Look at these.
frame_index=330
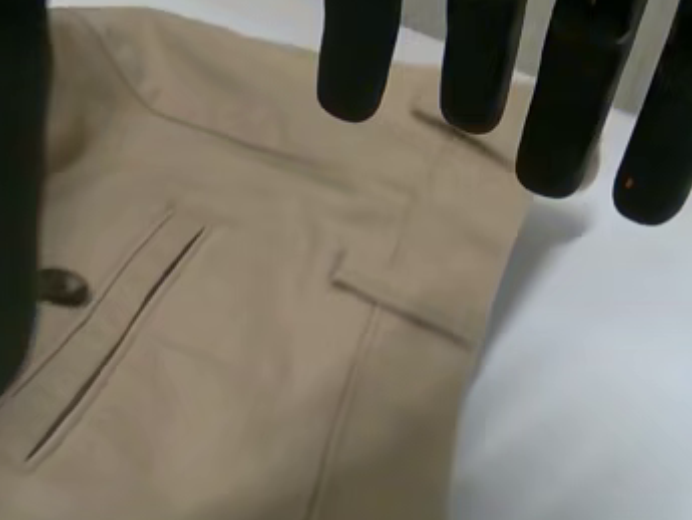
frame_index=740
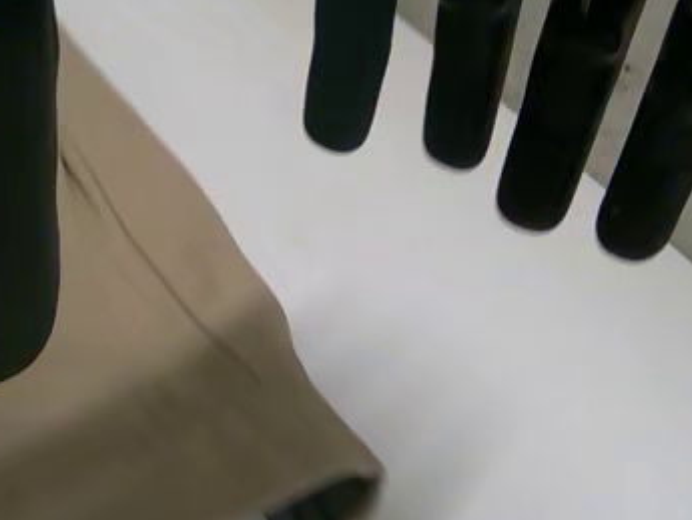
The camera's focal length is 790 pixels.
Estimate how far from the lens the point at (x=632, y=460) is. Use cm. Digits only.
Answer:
38.8
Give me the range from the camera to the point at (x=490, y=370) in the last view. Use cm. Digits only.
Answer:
38.3
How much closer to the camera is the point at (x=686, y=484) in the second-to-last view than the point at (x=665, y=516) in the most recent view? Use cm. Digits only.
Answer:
8.3
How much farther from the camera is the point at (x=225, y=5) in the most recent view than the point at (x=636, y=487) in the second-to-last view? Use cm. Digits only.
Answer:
24.0
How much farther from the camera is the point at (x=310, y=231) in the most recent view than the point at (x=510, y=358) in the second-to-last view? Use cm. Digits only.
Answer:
5.8
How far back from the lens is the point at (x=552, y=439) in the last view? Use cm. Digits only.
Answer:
37.2
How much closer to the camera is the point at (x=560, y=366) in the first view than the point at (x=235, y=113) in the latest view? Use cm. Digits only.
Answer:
10.0
